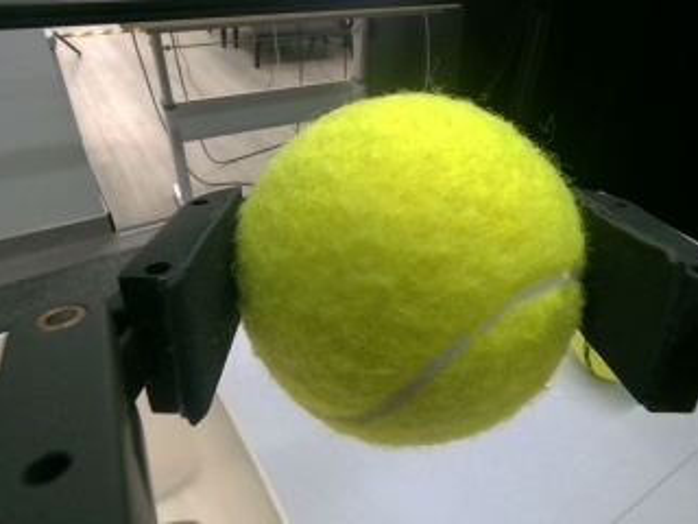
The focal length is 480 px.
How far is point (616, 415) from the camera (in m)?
0.377
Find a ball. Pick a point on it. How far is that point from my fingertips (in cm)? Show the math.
Where the fingertips would meet: at (393, 241), depth ≈ 10.8 cm
Ball: at (406, 267), depth ≈ 7.7 cm
Forward = object depth - fingertip depth = 7.7 - 10.8 = -3.1 cm
Right of the fingertips ≈ 0.1 cm
Down from the fingertips ≈ 0.6 cm
Straight-line distance = √(forward² + right² + down²) = √((-3.1)² + 0.1² + 0.6²) = 3.2 cm
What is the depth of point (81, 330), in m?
0.070
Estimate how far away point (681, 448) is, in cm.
35.6
